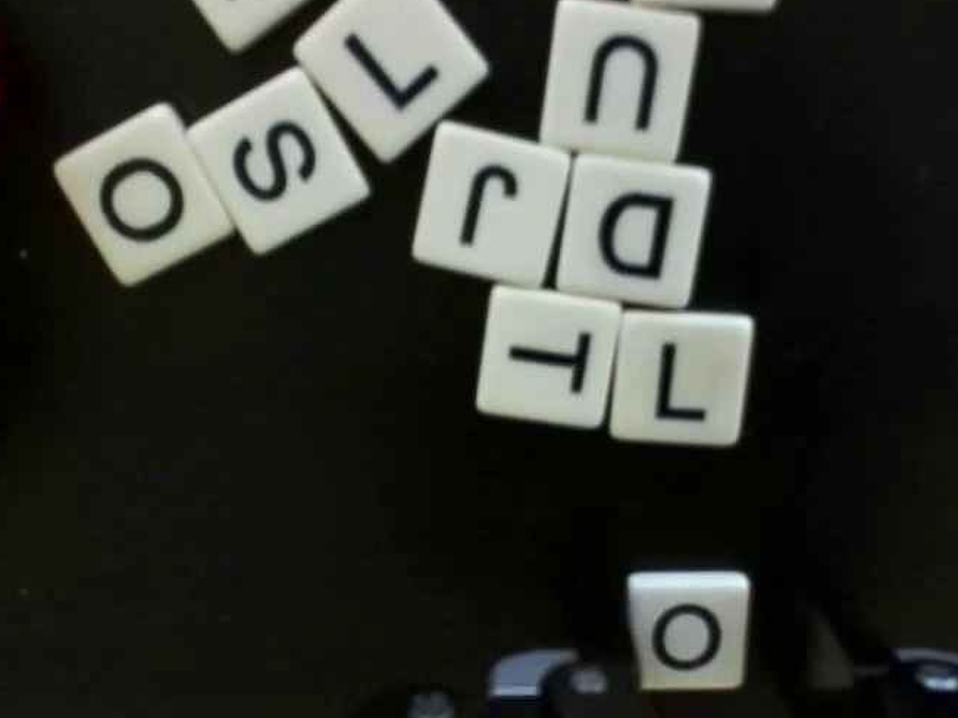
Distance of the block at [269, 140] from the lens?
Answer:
Roughly 147 mm.
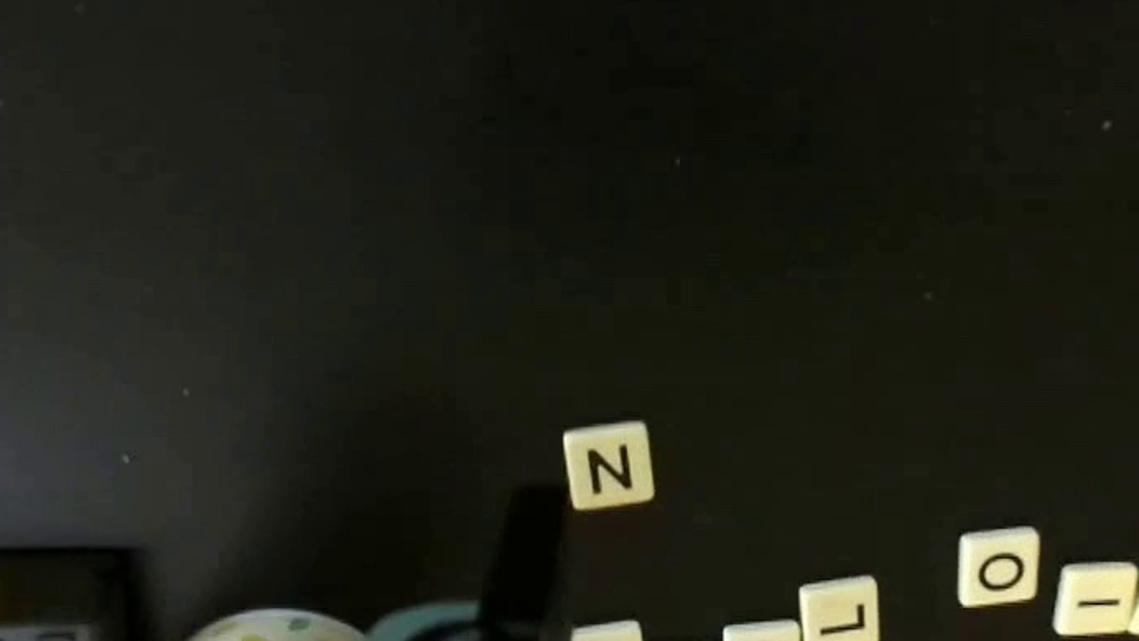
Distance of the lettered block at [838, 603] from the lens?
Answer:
Roughly 297 mm.
